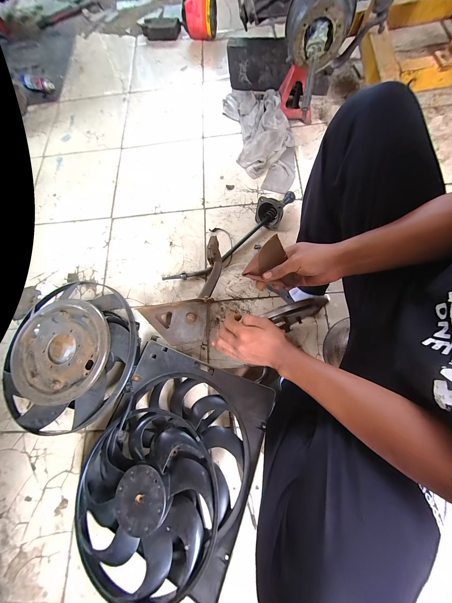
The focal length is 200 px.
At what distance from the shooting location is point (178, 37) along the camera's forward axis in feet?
3.594

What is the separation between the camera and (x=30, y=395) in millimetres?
554

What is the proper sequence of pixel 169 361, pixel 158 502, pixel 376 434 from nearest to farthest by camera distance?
pixel 376 434 → pixel 158 502 → pixel 169 361

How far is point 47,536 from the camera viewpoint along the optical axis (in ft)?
1.798

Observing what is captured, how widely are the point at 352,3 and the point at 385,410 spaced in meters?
0.972

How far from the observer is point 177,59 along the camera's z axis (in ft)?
3.552

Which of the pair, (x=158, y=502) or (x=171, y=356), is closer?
(x=158, y=502)

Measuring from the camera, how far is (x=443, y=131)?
2.519 ft

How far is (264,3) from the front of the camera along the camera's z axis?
2.377 ft

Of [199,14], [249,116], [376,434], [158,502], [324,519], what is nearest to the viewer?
[324,519]

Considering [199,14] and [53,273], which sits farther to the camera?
[199,14]

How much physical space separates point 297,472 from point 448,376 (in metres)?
0.230

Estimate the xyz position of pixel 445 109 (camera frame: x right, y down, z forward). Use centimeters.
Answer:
(83.8, -73.6, 78.2)

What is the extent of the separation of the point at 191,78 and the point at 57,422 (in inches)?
63.48

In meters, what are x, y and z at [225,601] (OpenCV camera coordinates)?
(-0.001, 0.733, 0.500)

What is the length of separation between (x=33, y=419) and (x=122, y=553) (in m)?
0.402

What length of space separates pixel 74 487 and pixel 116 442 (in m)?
0.185

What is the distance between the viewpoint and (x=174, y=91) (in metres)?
1.048

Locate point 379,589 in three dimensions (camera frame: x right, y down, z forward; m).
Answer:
(0.150, 0.283, 0.201)

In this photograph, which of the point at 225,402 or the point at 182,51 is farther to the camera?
the point at 182,51

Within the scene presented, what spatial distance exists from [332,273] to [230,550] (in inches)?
24.84

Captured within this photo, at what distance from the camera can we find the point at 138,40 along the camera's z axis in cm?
110.6

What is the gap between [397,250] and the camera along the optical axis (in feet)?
1.047
